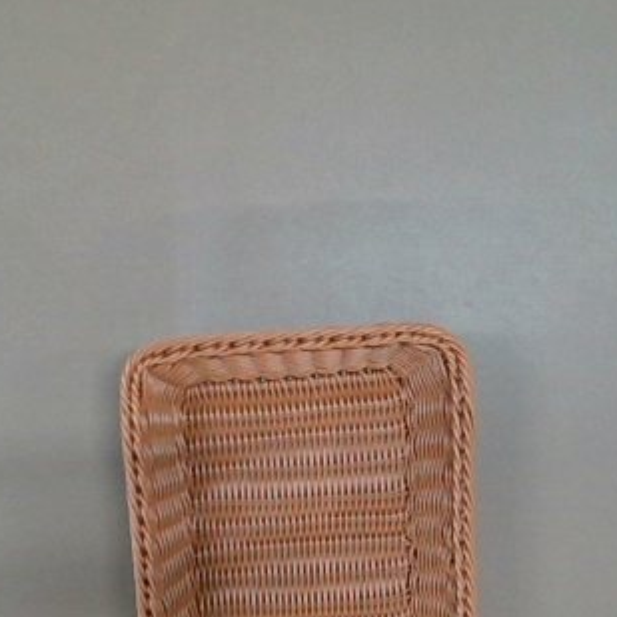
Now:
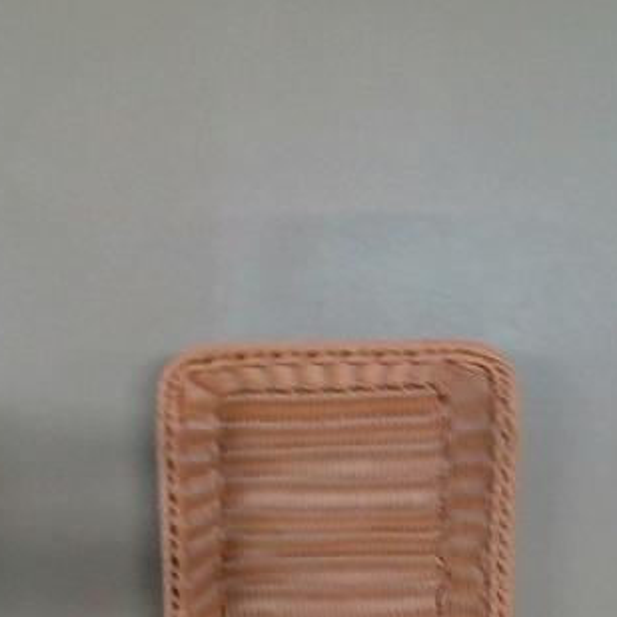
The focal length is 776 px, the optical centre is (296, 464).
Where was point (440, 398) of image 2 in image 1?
[398, 381]
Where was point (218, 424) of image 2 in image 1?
[182, 416]
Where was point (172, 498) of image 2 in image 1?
[138, 490]
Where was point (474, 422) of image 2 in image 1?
[432, 402]
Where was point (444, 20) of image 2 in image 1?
[384, 8]
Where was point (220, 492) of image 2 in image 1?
[188, 483]
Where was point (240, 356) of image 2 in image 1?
[197, 347]
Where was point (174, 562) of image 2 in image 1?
[144, 553]
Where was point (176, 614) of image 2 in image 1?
[148, 604]
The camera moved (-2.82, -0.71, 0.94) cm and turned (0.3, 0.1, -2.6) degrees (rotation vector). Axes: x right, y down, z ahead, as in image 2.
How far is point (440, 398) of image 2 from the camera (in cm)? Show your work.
Same point in image 1: (398, 381)
Lens distortion: small
Without the rotation = (398, 381) rotated by (-0.3, -0.1, 2.6) degrees = (400, 390)
Parallax in x = 400 − 440 = -40 px
Pixels from centre = 400 − 296 = 104 px
Depth = (focal length × move right − pixels from centre × move ahead) / parallax = (776 × (-2.82) − 104 × 0.94) / (-40) = (-2188.32 − 97.76) / (-40) = -2286.08 / (-40) = 57.2 cm
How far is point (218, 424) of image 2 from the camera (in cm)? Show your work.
Same point in image 1: (182, 416)
Lens distortion: small
Without the rotation = (182, 416) rotated by (-0.3, -0.1, 2.6) degrees = (183, 415)
Parallax in x = 183 − 218 = -35 px
Pixels from centre = 183 − 296 = -113 px
Depth = (focal length × move right − pixels from centre × move ahead) / parallax = (776 × (-2.82) − (-113) × 0.94) / (-35) = (-2188.32 − (-106.22)) / (-35) = -2082.1 / (-35) = 59.5 cm
